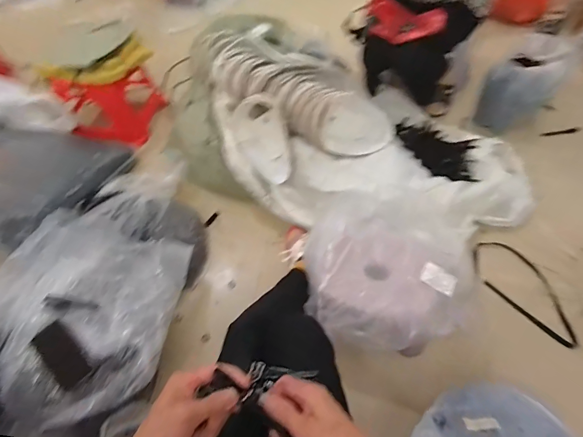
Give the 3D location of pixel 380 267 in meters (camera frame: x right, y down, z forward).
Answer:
(0.201, 0.111, 0.839)

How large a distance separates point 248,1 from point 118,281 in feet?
6.324

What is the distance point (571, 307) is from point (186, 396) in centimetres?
99.5

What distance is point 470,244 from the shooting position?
1089 millimetres

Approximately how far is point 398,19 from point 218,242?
2.820ft

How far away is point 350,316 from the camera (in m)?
0.812

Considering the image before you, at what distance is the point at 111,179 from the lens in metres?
1.222

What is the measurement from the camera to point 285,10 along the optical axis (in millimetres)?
2290

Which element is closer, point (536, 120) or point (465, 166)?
point (465, 166)

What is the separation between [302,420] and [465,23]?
126.7cm

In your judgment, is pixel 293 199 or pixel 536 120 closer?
pixel 293 199

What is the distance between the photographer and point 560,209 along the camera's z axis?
1.163 metres

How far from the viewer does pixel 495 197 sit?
1.088 meters

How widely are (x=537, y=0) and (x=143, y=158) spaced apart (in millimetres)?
1820

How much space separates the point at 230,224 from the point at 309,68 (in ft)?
1.763

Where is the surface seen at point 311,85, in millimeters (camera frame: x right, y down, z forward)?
(59, -390, 1089)

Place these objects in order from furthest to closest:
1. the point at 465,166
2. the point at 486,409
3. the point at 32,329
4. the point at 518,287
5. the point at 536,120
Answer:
the point at 536,120, the point at 465,166, the point at 518,287, the point at 32,329, the point at 486,409

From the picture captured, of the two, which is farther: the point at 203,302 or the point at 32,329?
the point at 203,302

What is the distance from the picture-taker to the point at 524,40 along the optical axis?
1262 millimetres

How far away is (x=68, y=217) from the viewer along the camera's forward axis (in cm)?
105.3

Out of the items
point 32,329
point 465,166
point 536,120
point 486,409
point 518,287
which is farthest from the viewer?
point 536,120

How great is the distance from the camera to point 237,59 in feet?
3.761

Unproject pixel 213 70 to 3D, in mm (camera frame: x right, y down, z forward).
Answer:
(-261, -493, 1237)
